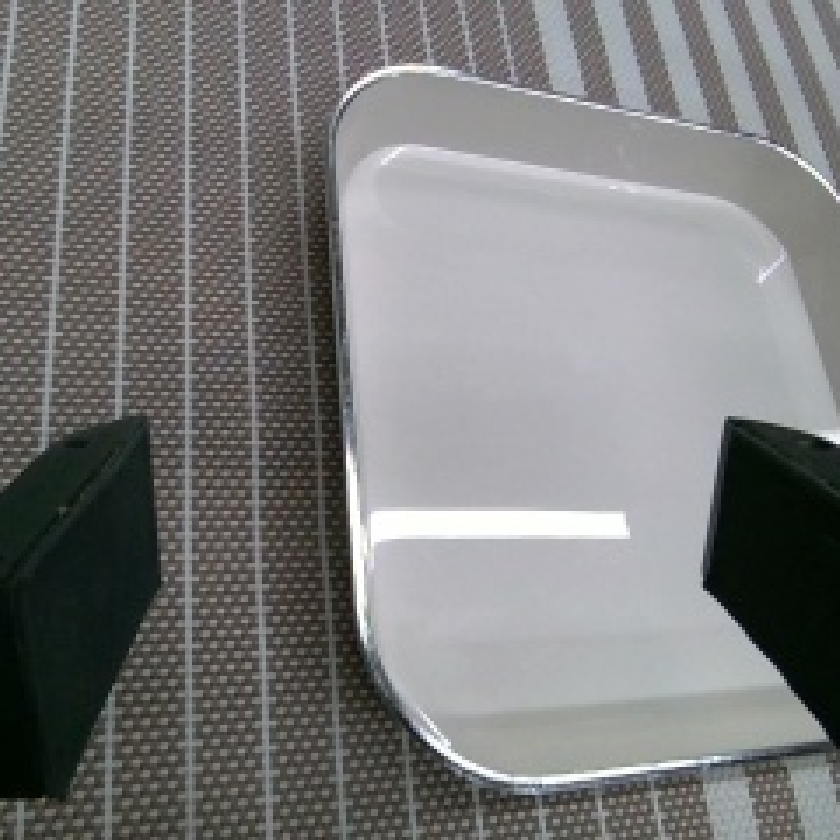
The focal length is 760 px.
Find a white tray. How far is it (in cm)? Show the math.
Position in the image: (607, 281)
Edges: (625, 113), (666, 766)
Span in the image = sqrt((666 - 625)^2 + (766 - 113)^2) = 654 px
True span: about 15.4 cm
Depth = focal length * true span / span in the image = 760 * 15.4 / 654 = 17.9 cm
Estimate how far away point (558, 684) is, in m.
0.150
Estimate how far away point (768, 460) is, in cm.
8.5
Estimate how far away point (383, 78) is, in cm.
16.8
